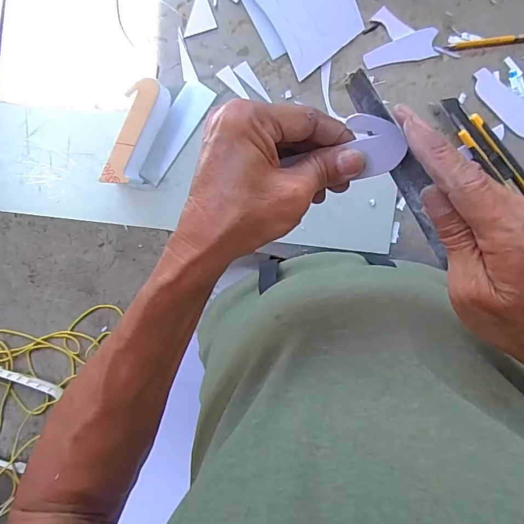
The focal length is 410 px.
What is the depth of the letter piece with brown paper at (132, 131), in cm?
48.1
